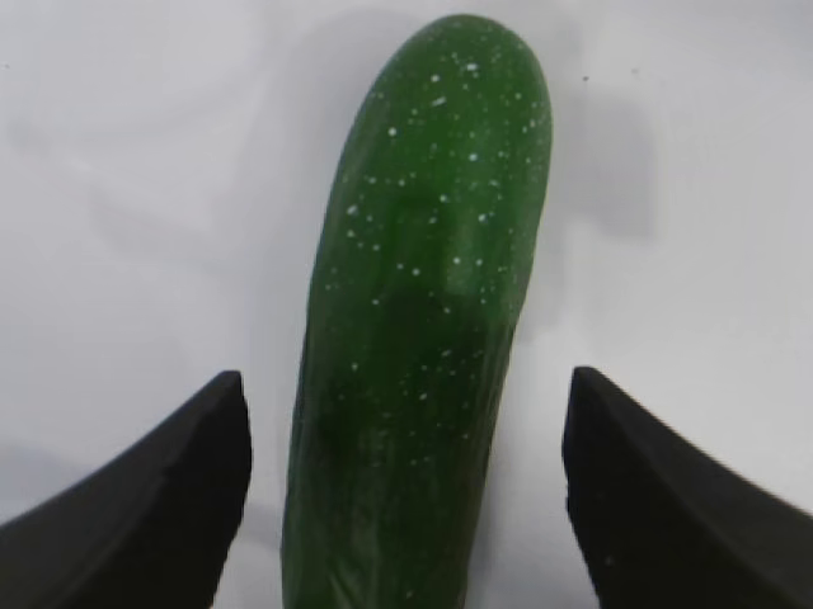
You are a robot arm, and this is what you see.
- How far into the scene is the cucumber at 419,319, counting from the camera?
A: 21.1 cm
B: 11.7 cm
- B
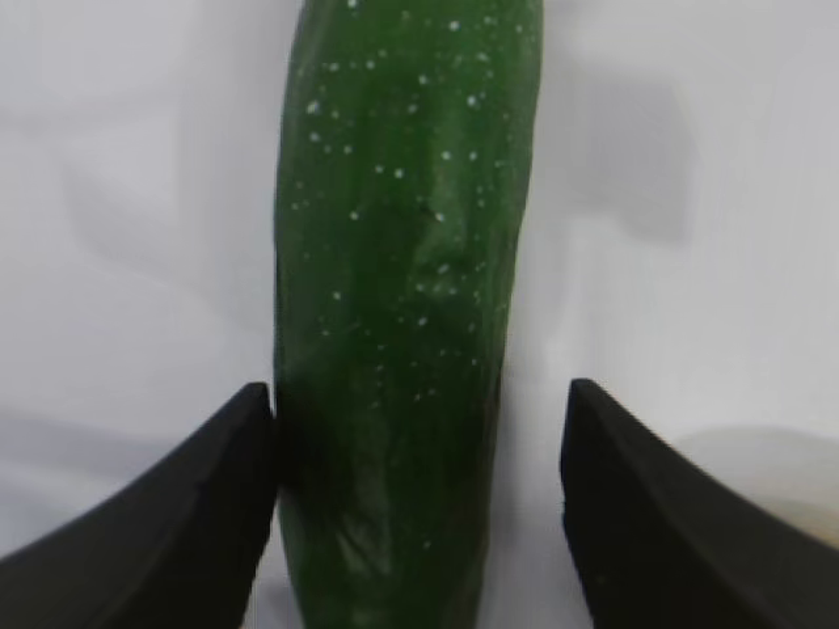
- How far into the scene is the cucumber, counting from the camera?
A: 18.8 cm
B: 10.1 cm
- B
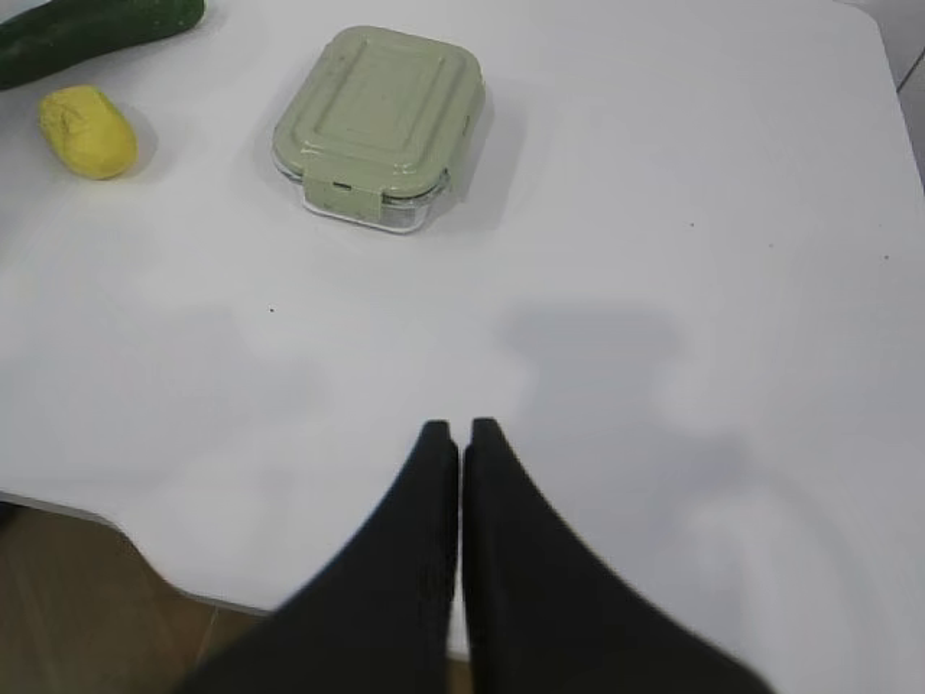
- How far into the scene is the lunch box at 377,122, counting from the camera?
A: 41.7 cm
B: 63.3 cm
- A
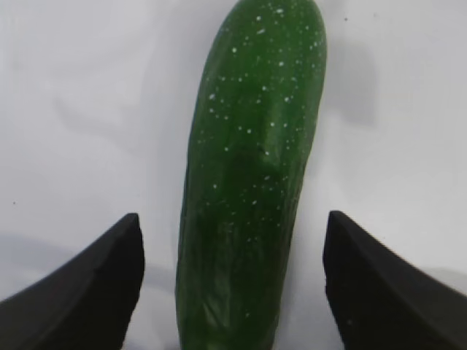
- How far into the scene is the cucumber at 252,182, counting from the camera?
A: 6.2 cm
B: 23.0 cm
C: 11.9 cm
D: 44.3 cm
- C
